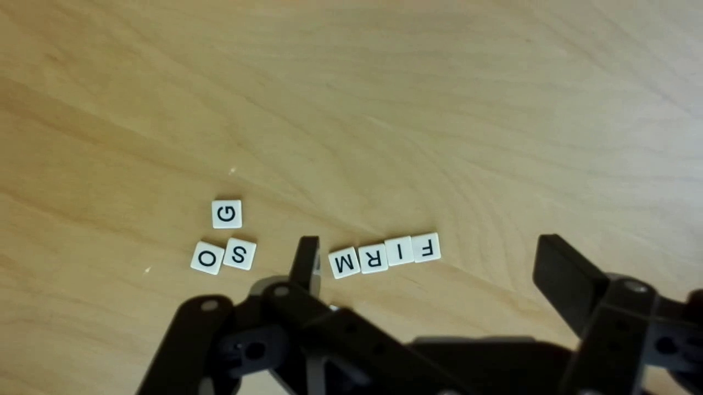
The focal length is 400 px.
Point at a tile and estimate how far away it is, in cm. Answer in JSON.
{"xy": [206, 261], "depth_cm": 27.2}
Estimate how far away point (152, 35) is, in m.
0.255
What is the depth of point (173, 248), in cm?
27.5
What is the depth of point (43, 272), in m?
0.272
